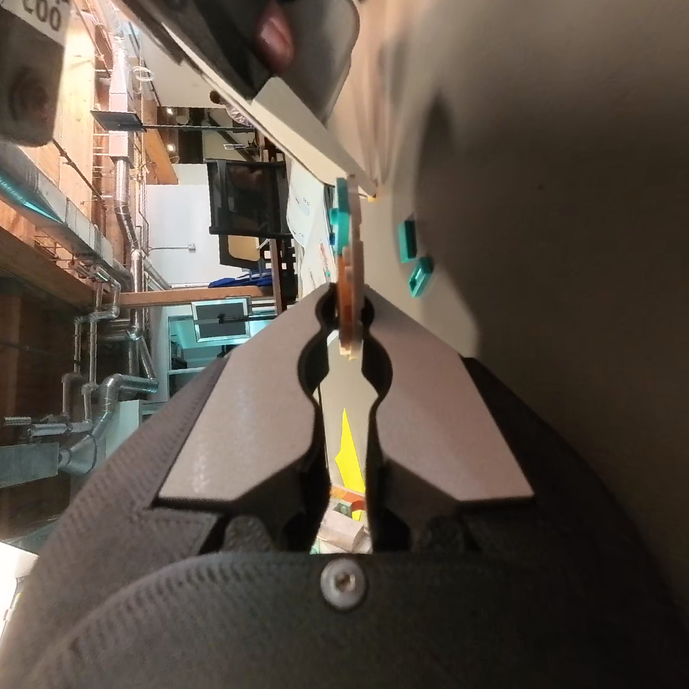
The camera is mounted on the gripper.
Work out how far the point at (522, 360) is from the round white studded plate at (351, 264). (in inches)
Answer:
~2.0 in.
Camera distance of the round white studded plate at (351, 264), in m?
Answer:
~0.104 m.
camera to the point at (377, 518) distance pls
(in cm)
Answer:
~20.8 cm.
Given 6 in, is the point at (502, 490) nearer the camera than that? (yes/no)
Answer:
Yes.
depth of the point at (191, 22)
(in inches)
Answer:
~4.9 in.
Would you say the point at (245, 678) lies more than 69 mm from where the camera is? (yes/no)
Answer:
No.
